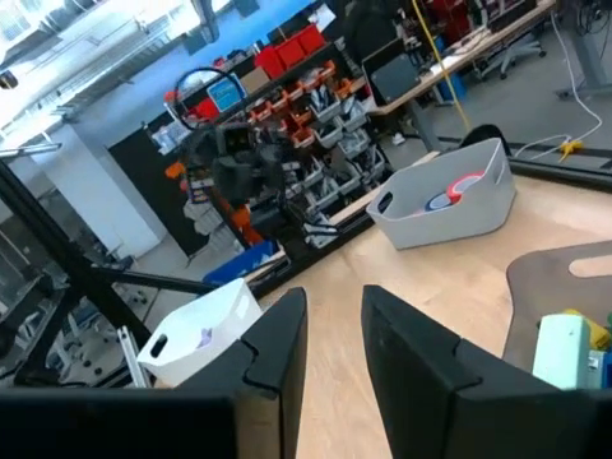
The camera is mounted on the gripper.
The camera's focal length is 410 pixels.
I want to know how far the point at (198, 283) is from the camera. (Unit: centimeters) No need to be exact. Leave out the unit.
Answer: 80
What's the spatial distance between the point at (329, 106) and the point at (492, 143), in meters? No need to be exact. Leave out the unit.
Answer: 1.82
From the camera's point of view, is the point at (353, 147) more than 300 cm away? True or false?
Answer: false
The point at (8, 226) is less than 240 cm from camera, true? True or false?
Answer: false
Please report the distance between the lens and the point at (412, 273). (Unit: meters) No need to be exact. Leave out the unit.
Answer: 0.59
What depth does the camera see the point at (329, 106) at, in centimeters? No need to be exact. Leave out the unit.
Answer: 235
